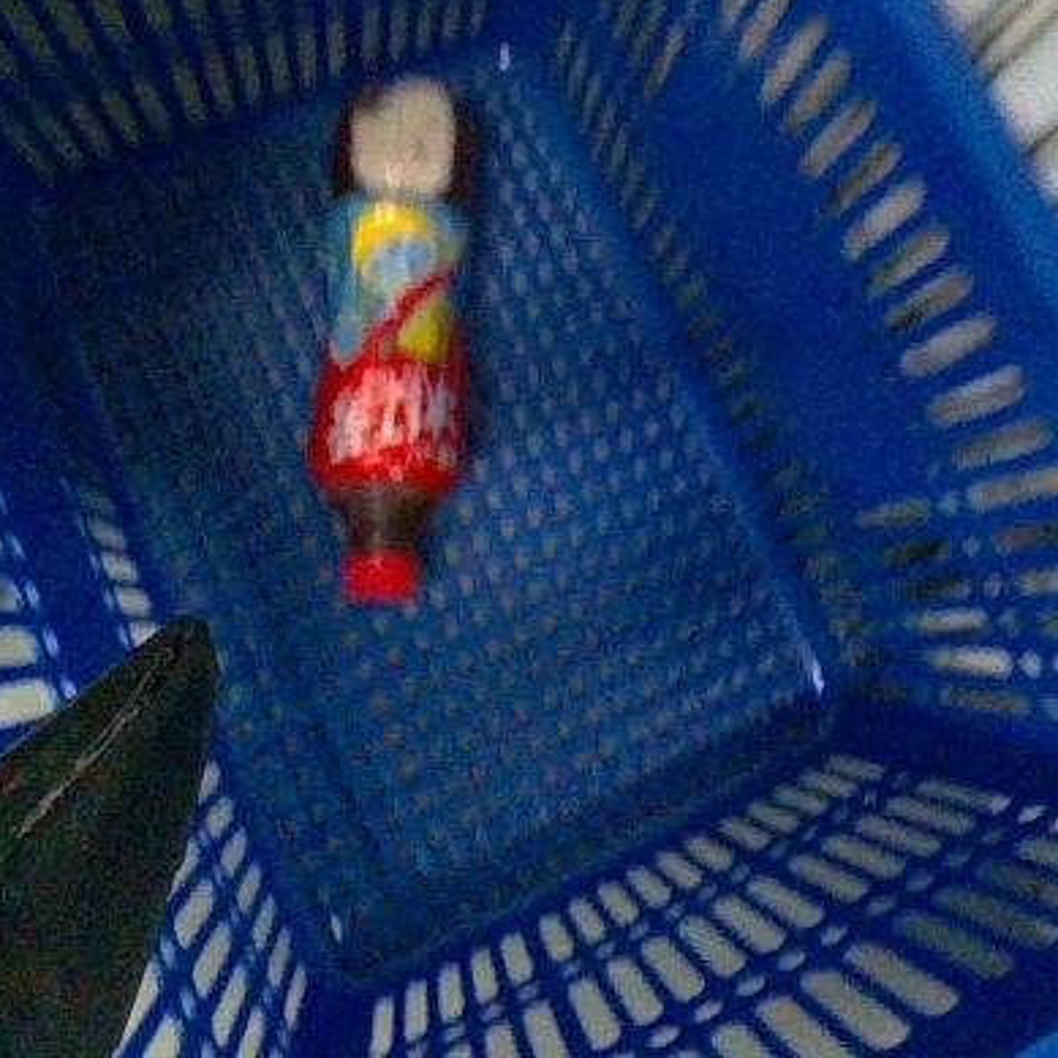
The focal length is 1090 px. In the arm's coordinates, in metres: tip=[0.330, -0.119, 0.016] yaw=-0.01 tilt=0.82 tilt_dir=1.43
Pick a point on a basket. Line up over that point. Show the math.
Basket: at (855, 379)
Spot straight below the gripper: (440, 721)
Offset right in the picture ≈ 0.138 m
Offset up in the picture ≈ 0.120 m
Picture right, in the arm's axes = (cos(yaw), sin(yaw)) = (cos(-0.01), sin(-0.01)) = (1.000, -0.010)
Picture up, in the arm's axes = (-sin(yaw), cos(yaw)) = (0.010, 1.000)
Move = offset right × picture right + offset up × picture up = 0.138 × (1.000, -0.010) + 0.120 × (0.010, 1.000) = (0.139, 0.119) m
Target = tip + move = (0.330, -0.119) + (0.139, 0.119) = (0.469, 0.000) m
Distance to move = √(0.139² + 0.119²) = 0.183 m
Lined up before the move (within 0.02 m)? 0.183 ≥ 0.02, so no
